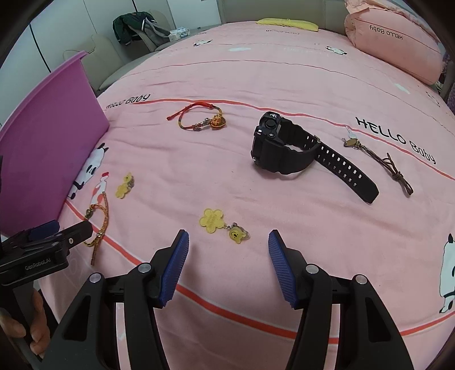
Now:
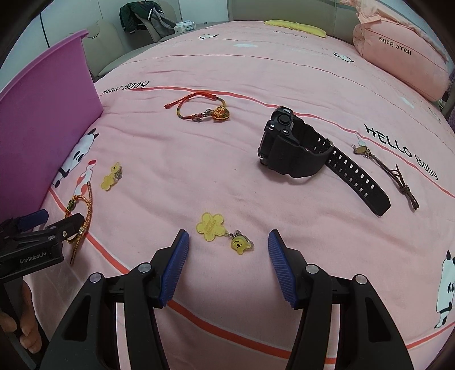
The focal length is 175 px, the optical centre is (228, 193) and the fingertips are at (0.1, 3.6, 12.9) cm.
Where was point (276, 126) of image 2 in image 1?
[263, 131]
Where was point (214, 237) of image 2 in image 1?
[215, 229]
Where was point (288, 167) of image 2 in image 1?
[277, 166]
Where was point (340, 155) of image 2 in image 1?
[327, 150]
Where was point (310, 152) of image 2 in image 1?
[298, 151]
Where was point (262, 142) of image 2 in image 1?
[253, 146]
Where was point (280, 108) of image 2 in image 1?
[266, 114]
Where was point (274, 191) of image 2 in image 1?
[267, 188]
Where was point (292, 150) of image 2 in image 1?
[279, 151]
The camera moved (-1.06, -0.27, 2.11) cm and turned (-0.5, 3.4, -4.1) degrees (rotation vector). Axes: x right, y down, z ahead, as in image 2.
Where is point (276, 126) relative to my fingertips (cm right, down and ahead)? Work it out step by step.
In image 1: (263, 131)
Lens distortion: small
With the camera's turn undone = (263, 131) rotated by (0.5, -3.4, 4.1) degrees = (257, 132)
Shift in x = 257 - 276 = -19 px
Pixels from centre = 257 - 228 = 29 px
Depth = (focal length × move right - pixels from centre × move ahead) / shift = (175 × (-1.06) - 29 × 2.11) / (-19) = (-185.5 - 61.19) / (-19) = -246.69 / (-19) = 13.0 cm
Right of the camera ≈ 3.8 cm
Down from the camera ≈ -5.4 cm
Offset = (right, down, depth) - fingertips = (3.8, -5.4, 13.0) - (0.1, 3.6, 12.9) = (3.7, -9.0, 0.1) cm
Is that point where the fingertips would close? no
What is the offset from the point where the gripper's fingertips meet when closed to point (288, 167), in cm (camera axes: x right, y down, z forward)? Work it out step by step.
In image 1: (277, 166)
Lens distortion: small
With the camera's turn undone = (277, 166) rotated by (0.5, -3.4, 4.1) degrees = (268, 168)
Shift in x = 268 - 288 = -20 px
Pixels from centre = 268 - 228 = 40 px
Depth = (focal length × move right - pixels from centre × move ahead) / shift = (175 × (-1.06) - 40 × 2.11) / (-20) = (-185.5 - 84.4) / (-20) = -269.9 / (-20) = 13.5 cm
Right of the camera ≈ 4.8 cm
Down from the camera ≈ -2.1 cm
Offset = (right, down, depth) - fingertips = (4.8, -2.1, 13.5) - (0.1, 3.6, 12.9) = (4.7, -5.7, 0.6) cm
Is that point where the fingertips would close? no
